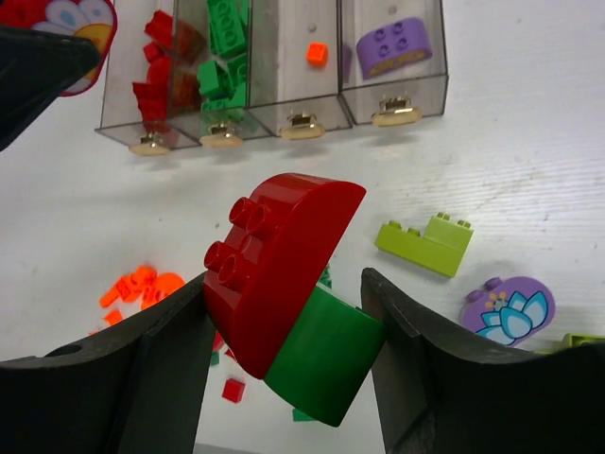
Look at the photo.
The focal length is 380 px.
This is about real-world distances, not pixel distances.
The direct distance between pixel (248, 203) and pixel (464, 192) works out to 24.3cm.
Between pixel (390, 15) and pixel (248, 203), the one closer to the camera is pixel (248, 203).
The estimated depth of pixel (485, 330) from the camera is 26.0cm.
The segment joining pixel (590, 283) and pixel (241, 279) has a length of 28.4cm.
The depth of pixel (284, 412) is 32.7cm.
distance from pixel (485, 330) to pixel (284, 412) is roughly 18.3cm
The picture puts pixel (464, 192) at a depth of 30.7cm.
